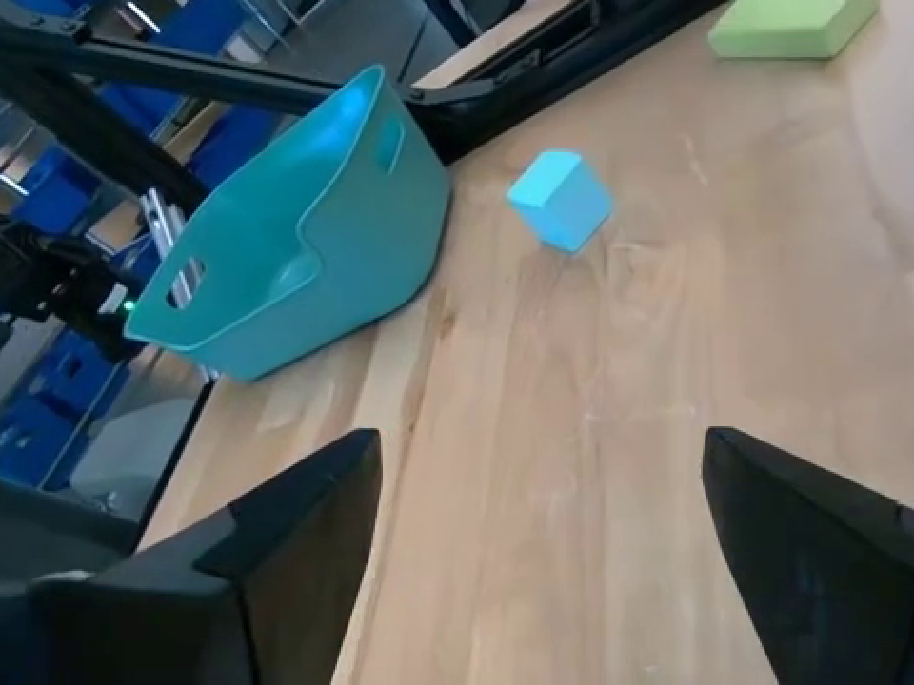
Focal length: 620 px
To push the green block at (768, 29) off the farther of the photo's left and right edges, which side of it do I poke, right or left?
right
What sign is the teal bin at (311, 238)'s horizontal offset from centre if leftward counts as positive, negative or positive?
positive
